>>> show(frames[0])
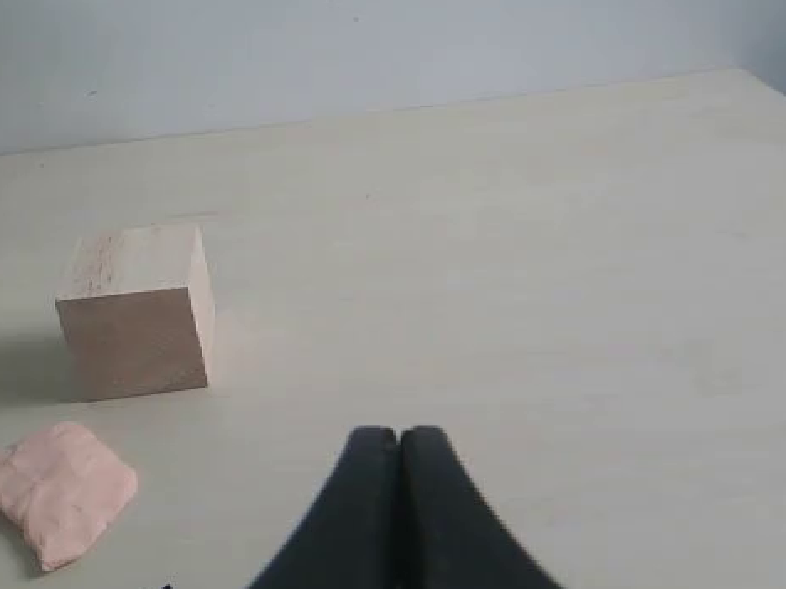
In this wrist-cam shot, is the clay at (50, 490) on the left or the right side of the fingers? Left.
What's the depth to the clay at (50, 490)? Approx. 13.7 inches.
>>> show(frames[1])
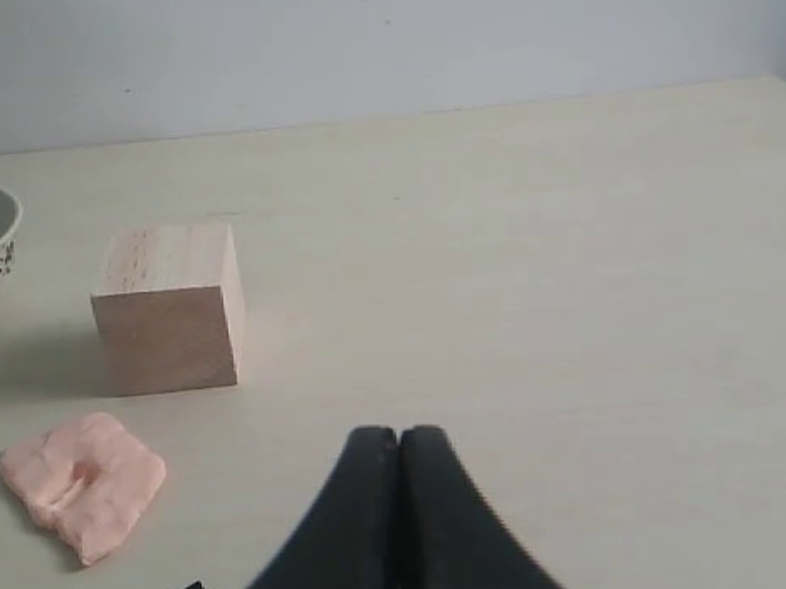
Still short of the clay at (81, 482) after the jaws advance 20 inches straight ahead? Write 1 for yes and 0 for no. 0
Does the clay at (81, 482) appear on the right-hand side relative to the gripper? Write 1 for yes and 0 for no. 0
